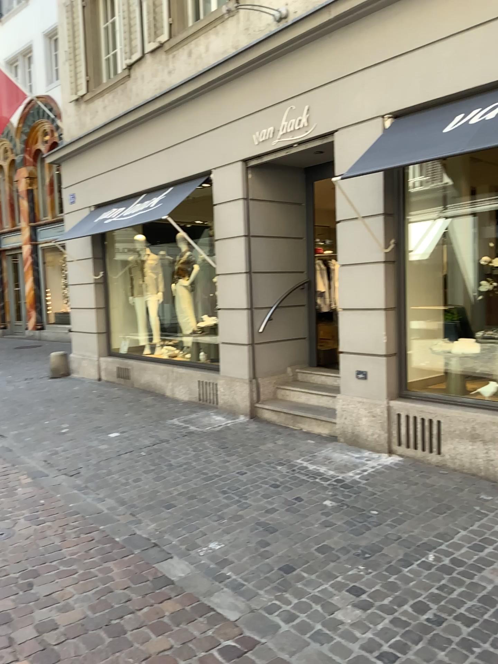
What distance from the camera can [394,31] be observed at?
14.8 ft

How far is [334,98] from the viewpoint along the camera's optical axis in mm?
4848

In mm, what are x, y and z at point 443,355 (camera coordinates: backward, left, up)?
(-4770, -1663, -217)

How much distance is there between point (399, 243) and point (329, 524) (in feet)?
8.18

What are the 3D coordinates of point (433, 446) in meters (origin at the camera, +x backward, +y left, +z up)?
(-4.54, -1.50, -0.95)

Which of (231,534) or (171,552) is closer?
(171,552)

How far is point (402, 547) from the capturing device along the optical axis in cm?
323

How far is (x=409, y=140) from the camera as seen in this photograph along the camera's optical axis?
4168 mm

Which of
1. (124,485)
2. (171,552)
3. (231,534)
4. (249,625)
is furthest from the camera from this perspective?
(124,485)

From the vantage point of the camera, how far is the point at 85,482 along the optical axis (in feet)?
14.7

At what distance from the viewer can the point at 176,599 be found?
9.20ft

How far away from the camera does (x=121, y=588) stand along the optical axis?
289cm

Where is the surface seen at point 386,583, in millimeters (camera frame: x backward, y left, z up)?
(-2867, -705, -1310)

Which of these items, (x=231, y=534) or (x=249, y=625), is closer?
(x=249, y=625)

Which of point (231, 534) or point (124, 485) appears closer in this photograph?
point (231, 534)

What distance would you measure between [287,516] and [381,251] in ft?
7.75

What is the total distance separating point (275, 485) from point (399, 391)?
56.2 inches

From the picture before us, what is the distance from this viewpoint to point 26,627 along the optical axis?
101 inches

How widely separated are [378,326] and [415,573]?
231cm

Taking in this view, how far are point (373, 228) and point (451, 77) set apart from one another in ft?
4.17

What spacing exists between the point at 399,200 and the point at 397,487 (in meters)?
2.42

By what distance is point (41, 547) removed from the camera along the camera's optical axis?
11.0ft

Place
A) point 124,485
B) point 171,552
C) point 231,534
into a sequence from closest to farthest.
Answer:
point 171,552, point 231,534, point 124,485
